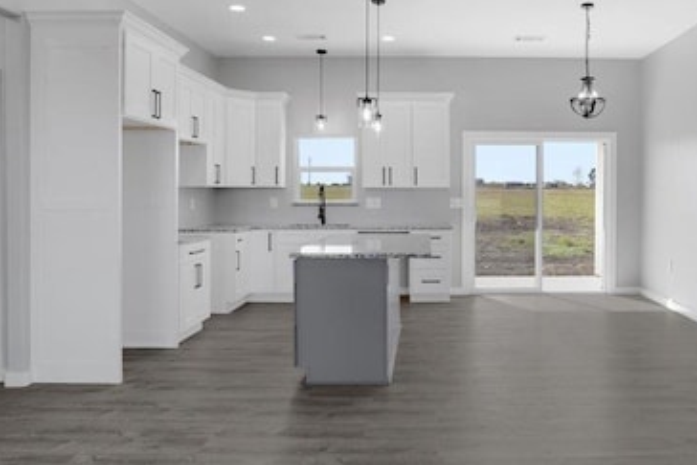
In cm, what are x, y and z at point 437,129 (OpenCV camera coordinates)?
(112, -129, 763)

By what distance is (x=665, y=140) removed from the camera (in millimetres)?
6862

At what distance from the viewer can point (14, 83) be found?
177 inches

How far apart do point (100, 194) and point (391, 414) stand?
96.5 inches

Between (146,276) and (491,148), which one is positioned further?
(491,148)

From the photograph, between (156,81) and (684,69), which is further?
(684,69)

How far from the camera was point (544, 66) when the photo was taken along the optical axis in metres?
7.73

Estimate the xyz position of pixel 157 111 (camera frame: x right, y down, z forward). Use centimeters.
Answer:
(-147, -95, 507)

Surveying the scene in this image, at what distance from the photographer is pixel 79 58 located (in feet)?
14.5

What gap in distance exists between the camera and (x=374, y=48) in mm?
7396

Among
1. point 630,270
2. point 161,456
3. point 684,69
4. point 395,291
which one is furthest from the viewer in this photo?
point 630,270

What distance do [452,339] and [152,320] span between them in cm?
260

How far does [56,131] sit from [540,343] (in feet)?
13.4

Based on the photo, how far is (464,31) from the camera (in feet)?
21.2

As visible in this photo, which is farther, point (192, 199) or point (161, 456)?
point (192, 199)

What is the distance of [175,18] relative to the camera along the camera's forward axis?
20.8 ft

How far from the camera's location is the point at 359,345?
438 cm

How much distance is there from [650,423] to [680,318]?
10.6ft

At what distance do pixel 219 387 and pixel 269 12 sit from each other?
3.50 metres

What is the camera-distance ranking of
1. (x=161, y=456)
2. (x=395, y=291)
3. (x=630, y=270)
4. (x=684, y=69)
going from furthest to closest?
1. (x=630, y=270)
2. (x=684, y=69)
3. (x=395, y=291)
4. (x=161, y=456)

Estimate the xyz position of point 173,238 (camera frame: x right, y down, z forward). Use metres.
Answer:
(-1.43, 0.04, 5.41)

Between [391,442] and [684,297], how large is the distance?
179 inches

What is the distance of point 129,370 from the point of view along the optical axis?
495cm
